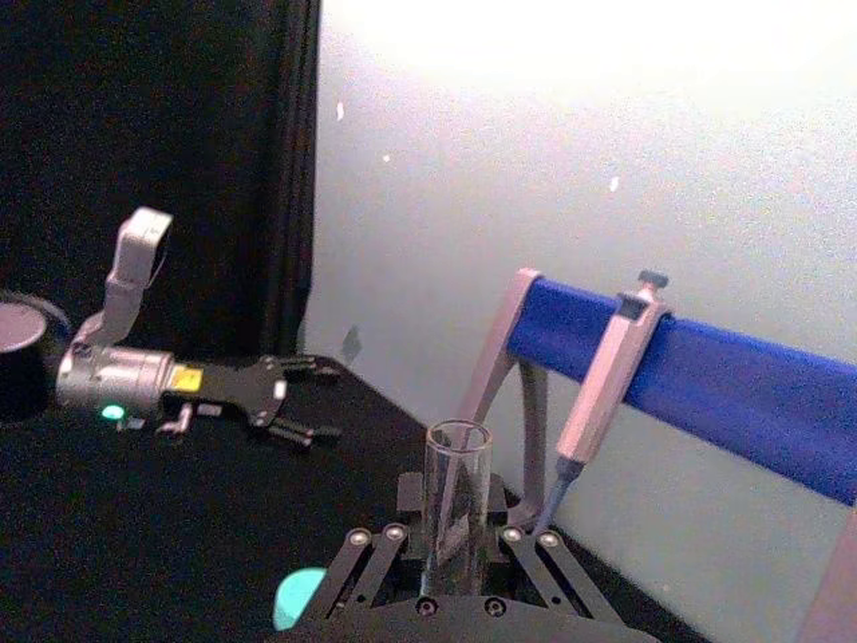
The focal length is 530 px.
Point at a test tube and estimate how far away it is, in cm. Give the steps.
Position in the image: (457, 476)
Edges: (423, 507), (486, 508)
Size in pixels = sqrt((486 - 423)**2 + (508 - 507)**2) = 63 px
Actual size ~ 1.6 cm
Distance = focal length * actual size / size in pixels = 530 * 1.6 / 63 = 13.5 cm
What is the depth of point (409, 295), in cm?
81.2
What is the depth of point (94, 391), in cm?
41.4
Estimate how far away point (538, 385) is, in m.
0.505
